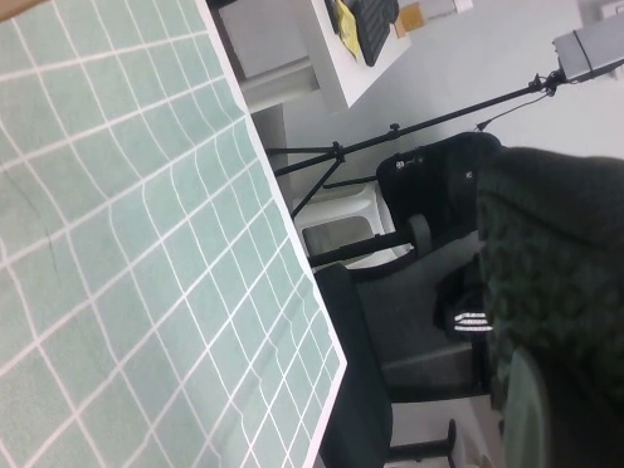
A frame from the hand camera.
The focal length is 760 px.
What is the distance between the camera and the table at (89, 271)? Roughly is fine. Somewhere near 38 cm.
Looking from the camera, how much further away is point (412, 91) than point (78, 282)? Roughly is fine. Just about 205 cm.
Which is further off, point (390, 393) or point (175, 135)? Point (390, 393) is further away.
